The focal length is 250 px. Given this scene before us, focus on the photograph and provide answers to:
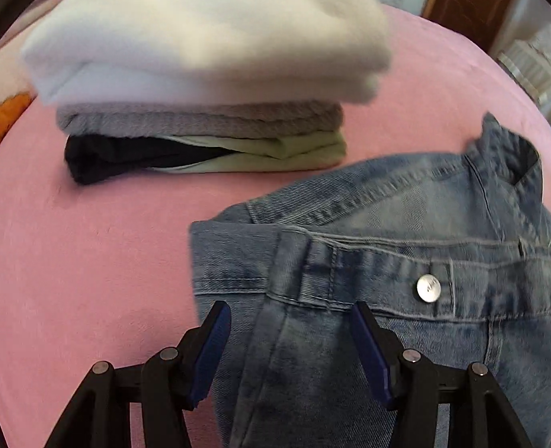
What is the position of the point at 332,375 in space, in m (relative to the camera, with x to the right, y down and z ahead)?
(0.028, 0.074, 0.102)

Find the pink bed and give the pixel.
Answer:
[68, 273]

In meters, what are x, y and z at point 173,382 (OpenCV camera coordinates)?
(-0.033, 0.048, 0.060)

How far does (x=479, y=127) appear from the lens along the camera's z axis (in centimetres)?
23.1

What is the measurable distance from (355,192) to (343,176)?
14 millimetres

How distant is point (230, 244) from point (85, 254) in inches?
4.75

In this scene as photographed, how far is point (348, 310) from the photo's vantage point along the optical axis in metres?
0.119

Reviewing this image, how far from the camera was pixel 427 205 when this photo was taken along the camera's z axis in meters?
0.150

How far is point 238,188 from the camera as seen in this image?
0.180m

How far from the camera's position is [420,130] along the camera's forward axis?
20.6cm

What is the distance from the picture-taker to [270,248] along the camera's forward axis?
140 millimetres

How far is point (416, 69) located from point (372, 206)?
1.051 feet

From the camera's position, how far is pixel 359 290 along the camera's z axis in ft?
0.402

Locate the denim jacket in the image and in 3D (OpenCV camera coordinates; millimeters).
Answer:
(389,293), at (62, 37, 120)

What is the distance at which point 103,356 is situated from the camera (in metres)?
0.115

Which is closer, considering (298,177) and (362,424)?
(362,424)

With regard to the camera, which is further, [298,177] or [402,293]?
[298,177]

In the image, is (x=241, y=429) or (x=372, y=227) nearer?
(x=241, y=429)

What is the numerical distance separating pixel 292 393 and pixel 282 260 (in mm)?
72
